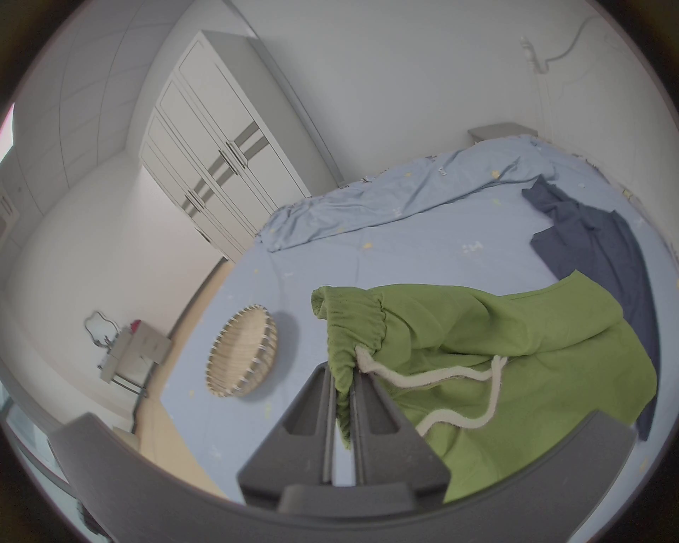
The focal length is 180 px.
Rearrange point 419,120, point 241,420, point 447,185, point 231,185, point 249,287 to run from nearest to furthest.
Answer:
point 241,420
point 447,185
point 249,287
point 419,120
point 231,185

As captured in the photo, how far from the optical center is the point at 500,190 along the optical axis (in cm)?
43.5

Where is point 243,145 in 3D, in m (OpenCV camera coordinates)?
(-0.659, -0.866, 1.019)

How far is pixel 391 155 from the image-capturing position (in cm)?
131.3

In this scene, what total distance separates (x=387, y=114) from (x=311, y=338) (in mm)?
1531

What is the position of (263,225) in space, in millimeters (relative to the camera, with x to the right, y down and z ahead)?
(-689, -425, 1566)

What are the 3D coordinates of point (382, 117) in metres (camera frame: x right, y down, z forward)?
(0.326, -1.151, 1.102)

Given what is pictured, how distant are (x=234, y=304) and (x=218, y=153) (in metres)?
1.170

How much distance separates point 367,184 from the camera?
0.844m

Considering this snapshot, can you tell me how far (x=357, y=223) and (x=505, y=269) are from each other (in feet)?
1.666

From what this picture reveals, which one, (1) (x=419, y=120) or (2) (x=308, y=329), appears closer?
(2) (x=308, y=329)

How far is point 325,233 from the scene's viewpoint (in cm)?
76.0

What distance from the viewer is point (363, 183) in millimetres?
886

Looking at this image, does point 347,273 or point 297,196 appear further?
point 297,196

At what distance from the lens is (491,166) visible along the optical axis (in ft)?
1.491

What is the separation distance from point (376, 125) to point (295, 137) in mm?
621

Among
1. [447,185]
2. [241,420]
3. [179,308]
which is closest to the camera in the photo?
[241,420]

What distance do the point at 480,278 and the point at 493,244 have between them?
0.362ft

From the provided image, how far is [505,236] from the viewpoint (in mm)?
344

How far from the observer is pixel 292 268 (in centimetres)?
72.4

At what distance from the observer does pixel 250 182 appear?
124.0 centimetres

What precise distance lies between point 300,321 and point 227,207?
154.2 centimetres

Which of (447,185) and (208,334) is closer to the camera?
(447,185)
